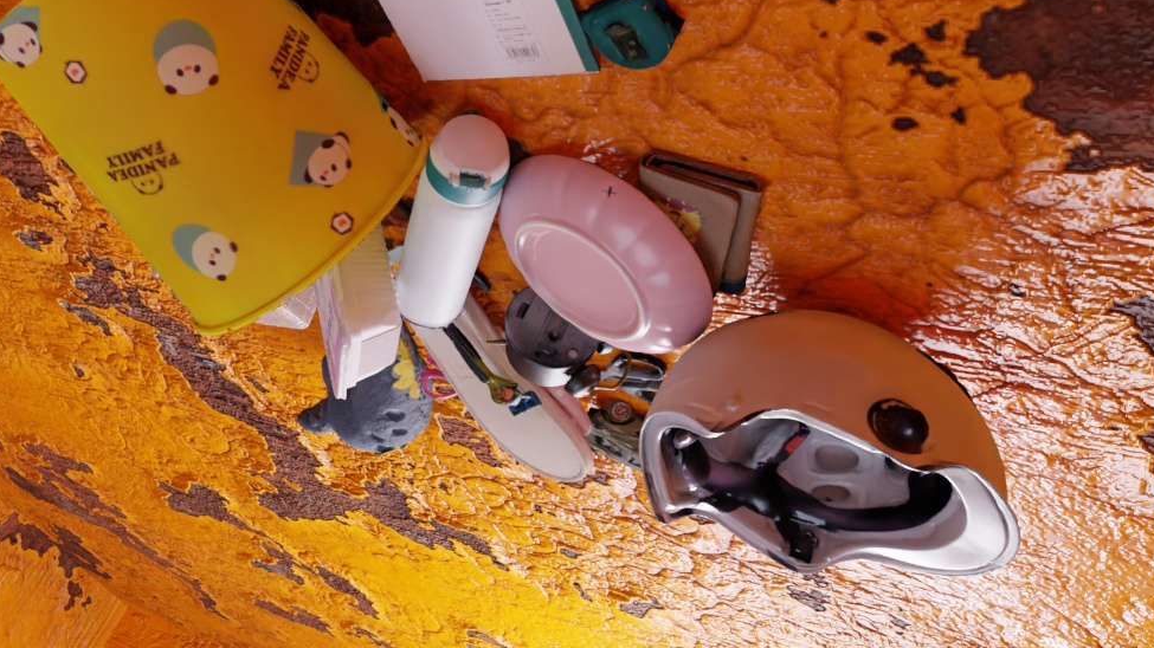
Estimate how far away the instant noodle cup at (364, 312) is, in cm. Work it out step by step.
Opposite edges: (378, 225), (338, 398)
Physical size: about 15.8 cm
Size in pixels = sqrt((378 - 338)^2 + (398 - 225)^2) = 178 px
Focal length: about 1090 px
Depth = focal length * physical size / size in pixels = 1090 * 15.8 / 178 = 96.8 cm
